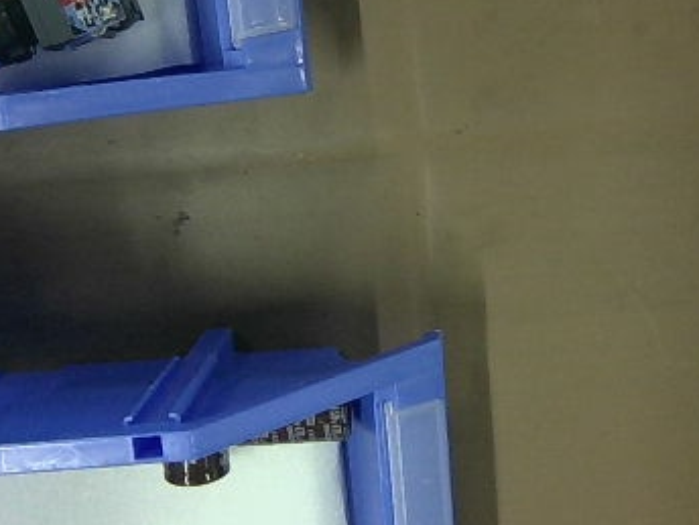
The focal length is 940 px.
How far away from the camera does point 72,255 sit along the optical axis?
1.551ft

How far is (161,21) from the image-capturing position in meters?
0.43

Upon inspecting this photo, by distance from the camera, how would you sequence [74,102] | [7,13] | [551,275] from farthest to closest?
[551,275]
[7,13]
[74,102]

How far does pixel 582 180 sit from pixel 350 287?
126mm

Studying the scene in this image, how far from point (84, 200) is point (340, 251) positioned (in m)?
0.13

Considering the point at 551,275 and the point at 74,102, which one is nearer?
the point at 74,102

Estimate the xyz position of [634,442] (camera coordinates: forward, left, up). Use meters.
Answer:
(0.478, -0.146, -0.092)

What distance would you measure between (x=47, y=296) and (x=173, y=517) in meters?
0.12

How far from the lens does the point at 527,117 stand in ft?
1.46

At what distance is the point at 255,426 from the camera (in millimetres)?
349

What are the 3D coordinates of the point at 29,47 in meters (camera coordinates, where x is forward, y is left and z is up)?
(0.414, 0.139, 0.094)

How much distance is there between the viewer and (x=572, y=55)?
1.438 ft

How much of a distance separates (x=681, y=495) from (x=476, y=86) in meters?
0.24

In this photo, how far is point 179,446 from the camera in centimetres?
33.7

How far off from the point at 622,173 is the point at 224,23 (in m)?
0.21

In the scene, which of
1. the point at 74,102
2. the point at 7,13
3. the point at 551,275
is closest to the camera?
the point at 74,102

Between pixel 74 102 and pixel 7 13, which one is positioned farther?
pixel 7 13

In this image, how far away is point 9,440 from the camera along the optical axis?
351 millimetres

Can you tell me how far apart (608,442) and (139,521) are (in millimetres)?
236

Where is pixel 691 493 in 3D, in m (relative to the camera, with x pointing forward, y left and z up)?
(0.482, -0.177, -0.119)

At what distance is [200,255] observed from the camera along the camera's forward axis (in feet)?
1.54

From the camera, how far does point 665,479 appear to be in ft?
1.58

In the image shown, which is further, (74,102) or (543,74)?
(543,74)
